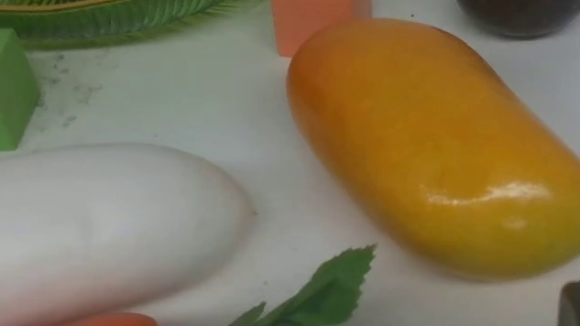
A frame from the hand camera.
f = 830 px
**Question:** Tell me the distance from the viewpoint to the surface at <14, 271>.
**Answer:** 23.6cm

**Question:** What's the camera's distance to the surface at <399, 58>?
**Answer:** 26.0cm

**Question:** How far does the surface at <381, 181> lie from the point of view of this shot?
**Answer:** 24.3cm

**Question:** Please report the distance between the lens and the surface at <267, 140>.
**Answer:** 32.1cm

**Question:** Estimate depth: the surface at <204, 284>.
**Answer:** 27.5cm

